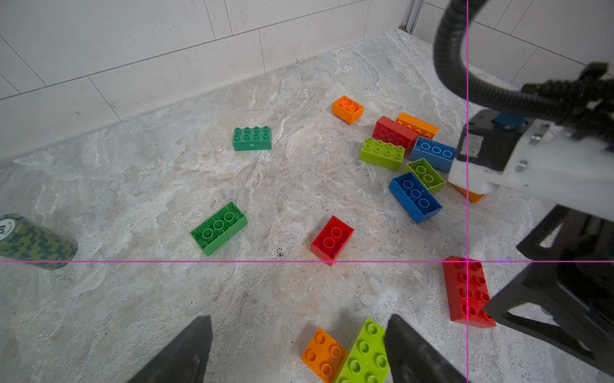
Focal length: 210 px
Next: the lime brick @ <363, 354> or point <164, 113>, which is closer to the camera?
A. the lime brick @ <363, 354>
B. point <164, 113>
A
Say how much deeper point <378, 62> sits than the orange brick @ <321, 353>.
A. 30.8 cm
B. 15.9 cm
A
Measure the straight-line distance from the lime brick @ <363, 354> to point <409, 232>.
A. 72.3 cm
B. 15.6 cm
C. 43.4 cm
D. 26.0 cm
B
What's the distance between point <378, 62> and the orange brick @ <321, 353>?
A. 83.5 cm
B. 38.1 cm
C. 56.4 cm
C
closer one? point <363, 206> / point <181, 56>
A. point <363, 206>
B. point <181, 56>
A
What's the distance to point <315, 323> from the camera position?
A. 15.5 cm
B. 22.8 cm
B
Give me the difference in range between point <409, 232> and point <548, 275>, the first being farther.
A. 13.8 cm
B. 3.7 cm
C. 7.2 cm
A
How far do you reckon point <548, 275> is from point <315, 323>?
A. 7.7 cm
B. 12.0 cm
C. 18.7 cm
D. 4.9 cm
C
